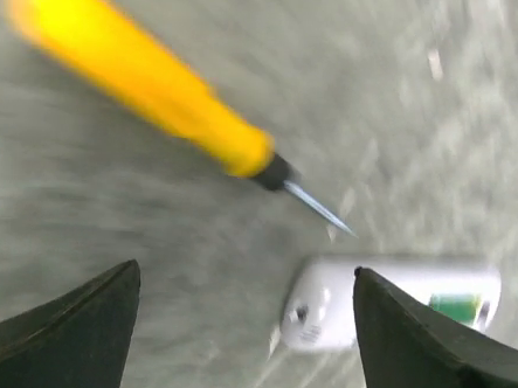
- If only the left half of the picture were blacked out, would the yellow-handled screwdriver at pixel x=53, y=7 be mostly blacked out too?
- yes
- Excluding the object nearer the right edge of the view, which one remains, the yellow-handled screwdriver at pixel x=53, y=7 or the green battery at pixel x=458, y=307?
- the yellow-handled screwdriver
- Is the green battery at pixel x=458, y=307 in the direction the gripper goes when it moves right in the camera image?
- yes
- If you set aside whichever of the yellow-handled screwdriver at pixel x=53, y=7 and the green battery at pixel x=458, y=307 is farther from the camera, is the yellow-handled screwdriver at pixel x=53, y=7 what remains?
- yes
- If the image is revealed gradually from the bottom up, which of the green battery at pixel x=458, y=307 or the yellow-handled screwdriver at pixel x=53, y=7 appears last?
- the yellow-handled screwdriver
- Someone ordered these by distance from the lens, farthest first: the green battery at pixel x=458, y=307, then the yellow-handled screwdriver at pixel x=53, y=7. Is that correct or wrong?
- correct
